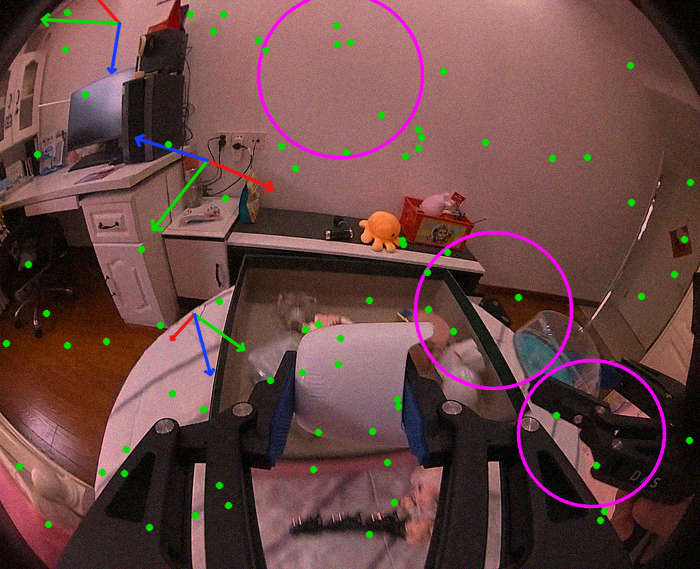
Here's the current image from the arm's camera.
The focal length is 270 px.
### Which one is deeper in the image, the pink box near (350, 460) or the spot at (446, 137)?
spot at (446, 137)

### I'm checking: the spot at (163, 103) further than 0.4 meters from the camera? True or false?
True

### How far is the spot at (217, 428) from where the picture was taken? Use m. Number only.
0.067

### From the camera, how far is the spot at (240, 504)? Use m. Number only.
0.041

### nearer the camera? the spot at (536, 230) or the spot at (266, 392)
spot at (266, 392)

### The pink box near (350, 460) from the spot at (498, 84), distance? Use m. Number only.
1.624

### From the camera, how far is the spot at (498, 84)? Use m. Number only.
0.926

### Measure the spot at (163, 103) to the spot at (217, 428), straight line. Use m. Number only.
1.216

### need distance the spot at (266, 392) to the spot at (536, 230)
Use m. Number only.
2.004

